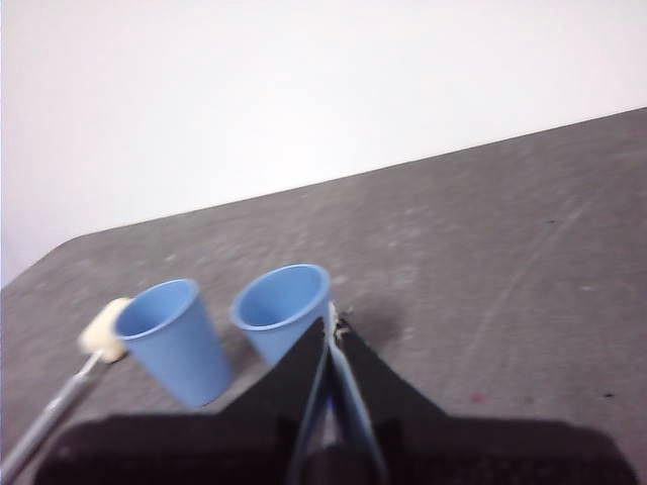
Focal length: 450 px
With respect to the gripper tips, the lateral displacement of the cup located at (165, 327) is 14.1 centimeters to the left.
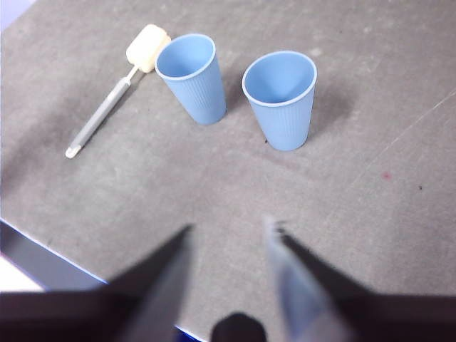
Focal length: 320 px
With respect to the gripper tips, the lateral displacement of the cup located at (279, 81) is 5.9 centimeters to the right.
